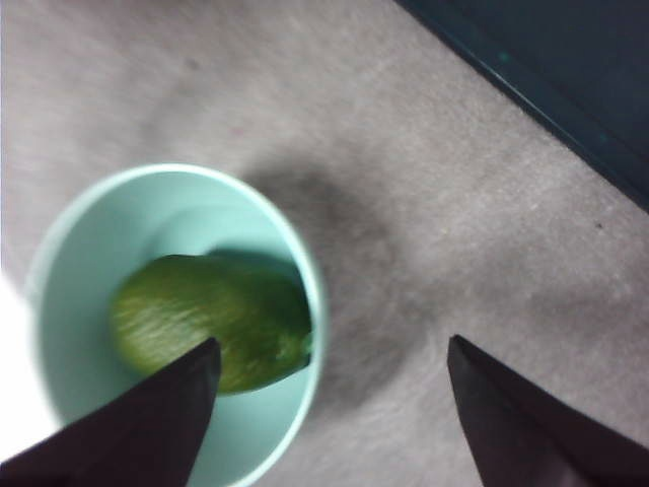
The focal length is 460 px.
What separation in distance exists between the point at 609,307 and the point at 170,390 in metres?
0.159

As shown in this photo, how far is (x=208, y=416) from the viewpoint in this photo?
0.113 meters

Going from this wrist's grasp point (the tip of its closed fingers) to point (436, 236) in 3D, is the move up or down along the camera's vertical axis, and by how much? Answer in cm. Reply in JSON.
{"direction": "up", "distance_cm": 3.2}

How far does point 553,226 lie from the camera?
0.588 ft

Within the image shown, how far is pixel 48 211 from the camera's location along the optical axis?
0.820 ft

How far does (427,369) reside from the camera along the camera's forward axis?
191mm

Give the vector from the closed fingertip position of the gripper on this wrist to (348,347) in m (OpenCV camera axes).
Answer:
(0.006, 0.017, 0.078)

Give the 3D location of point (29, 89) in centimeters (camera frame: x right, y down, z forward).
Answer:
(-17.0, -8.6, 25.7)

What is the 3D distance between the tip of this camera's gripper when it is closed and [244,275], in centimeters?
7.0

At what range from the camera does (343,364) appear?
201 mm

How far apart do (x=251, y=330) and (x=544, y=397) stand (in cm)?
10.6

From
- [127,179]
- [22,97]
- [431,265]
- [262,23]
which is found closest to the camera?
[127,179]

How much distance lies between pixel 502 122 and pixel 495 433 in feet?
0.432

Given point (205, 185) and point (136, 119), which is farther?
point (136, 119)

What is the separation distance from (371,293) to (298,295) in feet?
0.105

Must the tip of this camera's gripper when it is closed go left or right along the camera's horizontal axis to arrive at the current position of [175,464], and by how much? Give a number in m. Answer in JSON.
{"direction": "left", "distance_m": 0.034}

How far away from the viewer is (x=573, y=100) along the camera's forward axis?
0.175m

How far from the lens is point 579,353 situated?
17.5 centimetres

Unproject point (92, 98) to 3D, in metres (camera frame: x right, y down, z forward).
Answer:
(-0.127, -0.076, 0.244)

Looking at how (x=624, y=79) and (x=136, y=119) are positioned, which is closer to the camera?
(x=624, y=79)

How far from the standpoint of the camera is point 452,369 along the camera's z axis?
11.7cm

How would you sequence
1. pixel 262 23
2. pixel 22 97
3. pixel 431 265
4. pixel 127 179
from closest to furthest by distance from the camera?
pixel 127 179, pixel 431 265, pixel 262 23, pixel 22 97

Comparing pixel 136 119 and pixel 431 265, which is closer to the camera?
pixel 431 265

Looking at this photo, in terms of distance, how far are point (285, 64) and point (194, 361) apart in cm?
15.4

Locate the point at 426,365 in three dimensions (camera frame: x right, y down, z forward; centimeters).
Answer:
(3.9, 5.2, 19.1)

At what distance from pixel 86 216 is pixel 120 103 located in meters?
0.091

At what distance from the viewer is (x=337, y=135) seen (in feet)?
0.674
